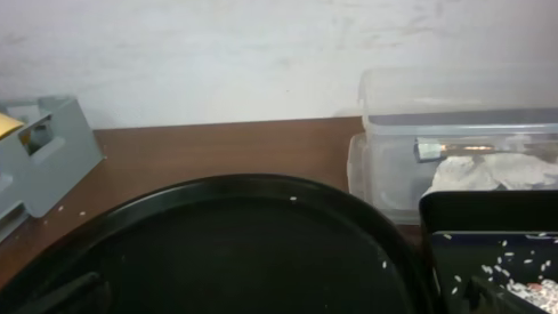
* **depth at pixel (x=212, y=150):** 56.0 centimeters.
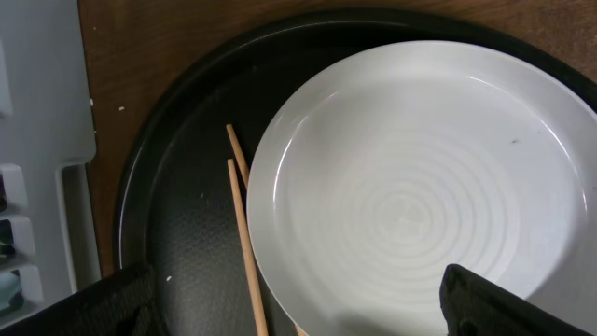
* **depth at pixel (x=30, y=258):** 23.9 centimeters.
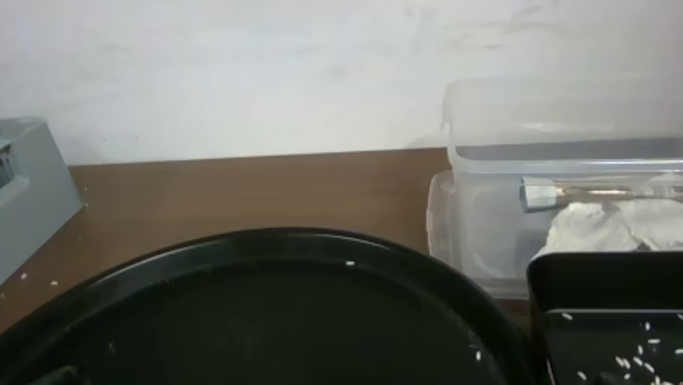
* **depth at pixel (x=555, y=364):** 28.4 centimeters.
